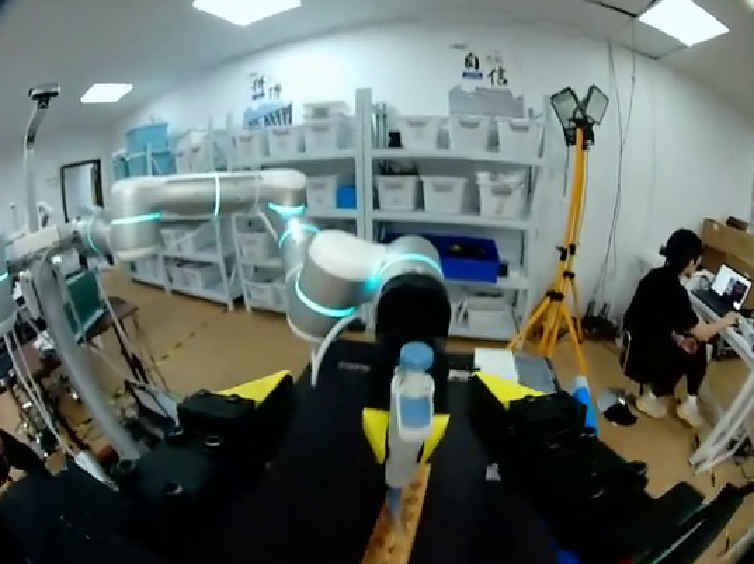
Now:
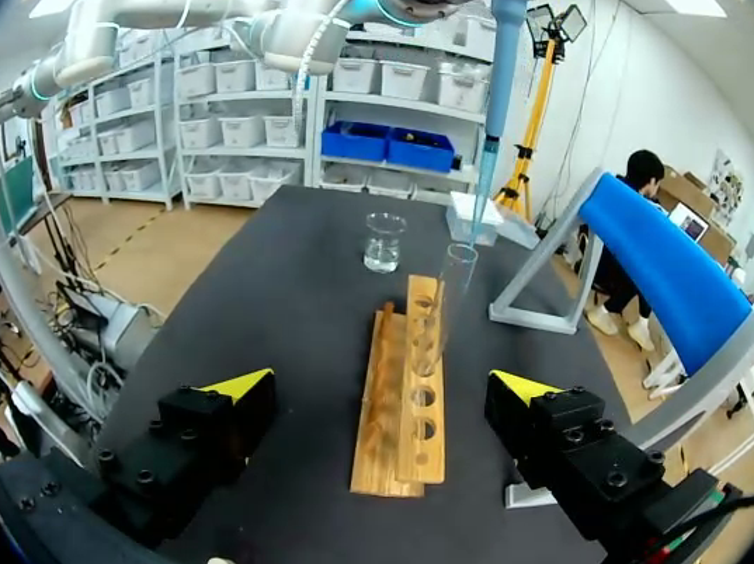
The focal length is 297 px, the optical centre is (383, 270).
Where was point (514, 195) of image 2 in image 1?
[560, 297]
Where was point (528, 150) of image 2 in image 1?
[571, 247]
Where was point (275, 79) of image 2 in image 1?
[324, 198]
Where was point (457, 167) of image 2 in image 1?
[504, 274]
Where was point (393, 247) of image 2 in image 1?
hidden
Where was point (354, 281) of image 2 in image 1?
hidden
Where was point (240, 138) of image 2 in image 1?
hidden
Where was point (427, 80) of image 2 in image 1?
[466, 192]
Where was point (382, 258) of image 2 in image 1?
hidden
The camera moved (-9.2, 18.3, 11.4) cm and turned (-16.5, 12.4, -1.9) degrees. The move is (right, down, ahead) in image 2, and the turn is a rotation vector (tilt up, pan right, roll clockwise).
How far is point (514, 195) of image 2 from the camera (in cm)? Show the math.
Match in image 1: (560, 297)
Lens distortion: too large to triangulate
Depth ≈ 169.8 cm
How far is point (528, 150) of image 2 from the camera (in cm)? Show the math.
Match in image 1: (571, 247)
Lens distortion: too large to triangulate
Depth ≈ 160.6 cm
